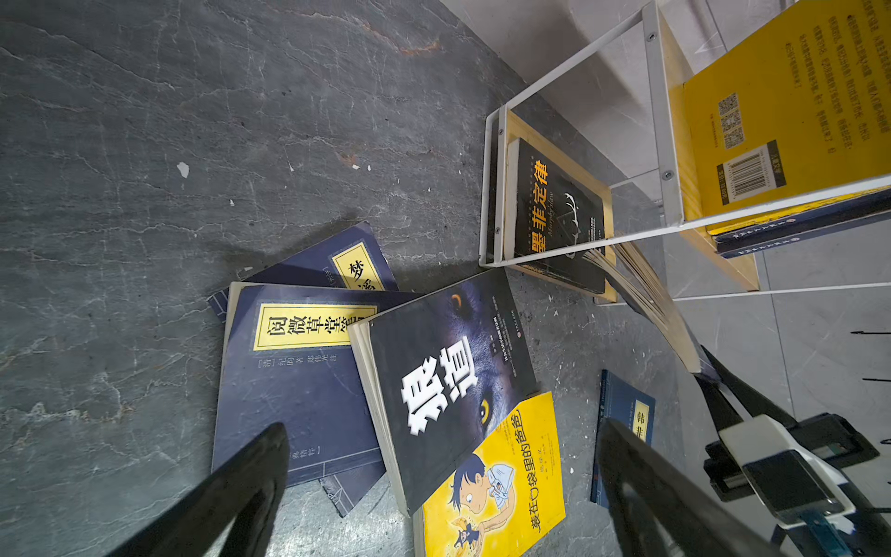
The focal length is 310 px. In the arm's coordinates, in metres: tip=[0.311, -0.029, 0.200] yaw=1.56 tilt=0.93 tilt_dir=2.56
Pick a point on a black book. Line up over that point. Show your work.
Black book: at (441, 352)
Spot straight below the gripper: (301, 395)
Offset right in the image ≈ 0.113 m
Offset up in the image ≈ 0.028 m
Image right, in the arm's axes = (cos(yaw), sin(yaw)) = (cos(1.56), sin(1.56)) = (0.011, 1.000)
Image up, in the arm's axes = (-sin(yaw), cos(yaw)) = (-1.000, 0.011)
Move = offset right * image right + offset up * image up = 0.113 * (0.011, 1.000) + 0.028 * (-1.000, 0.011) = (-0.027, 0.113) m
Target = tip + move = (0.311, -0.029) + (-0.027, 0.113) = (0.284, 0.084) m
Distance to move = sqrt((-0.027)^2 + 0.113^2) = 0.116 m
Already lined up (within 0.02 m)? 0.116 >= 0.02, so no
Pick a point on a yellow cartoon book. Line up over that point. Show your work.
Yellow cartoon book: at (493, 509)
Spot straight below the gripper: (301, 395)
Offset right in the image ≈ 0.199 m
Offset up in the image ≈ -0.115 m
Image right, in the arm's axes = (cos(yaw), sin(yaw)) = (cos(1.56), sin(1.56)) = (0.011, 1.000)
Image up, in the arm's axes = (-sin(yaw), cos(yaw)) = (-1.000, 0.011)
Move = offset right * image right + offset up * image up = 0.199 * (0.011, 1.000) + (-0.115) * (-1.000, 0.011) = (0.117, 0.198) m
Target = tip + move = (0.311, -0.029) + (0.117, 0.198) = (0.428, 0.169) m
Distance to move = sqrt(0.117^2 + 0.198^2) = 0.230 m
Already lined up (within 0.02 m)? 0.230 >= 0.02, so no
